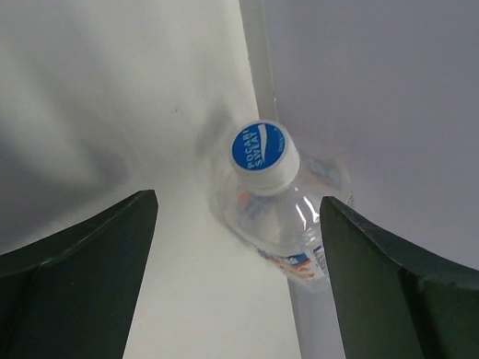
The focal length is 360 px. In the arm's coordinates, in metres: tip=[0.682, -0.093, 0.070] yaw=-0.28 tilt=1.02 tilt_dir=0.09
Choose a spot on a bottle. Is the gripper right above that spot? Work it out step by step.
Bottle: at (272, 191)
Going straight down, the gripper lands at: (165, 167)
Offset right in the image ≈ 0.021 m
Offset up in the image ≈ -0.008 m
Image right, in the arm's axes = (cos(yaw), sin(yaw)) = (cos(-0.28), sin(-0.28)) = (0.961, -0.276)
Image up, in the arm's axes = (-sin(yaw), cos(yaw)) = (0.276, 0.961)
Move = offset right × image right + offset up × image up = 0.021 × (0.961, -0.276) + (-0.008) × (0.276, 0.961) = (0.018, -0.013) m
Target = tip + move = (0.682, -0.093) + (0.018, -0.013) = (0.700, -0.106) m
Distance to move = √(0.018² + (-0.013)²) = 0.022 m
Lined up (within 0.02 m)? 0.022 ≥ 0.02, so no
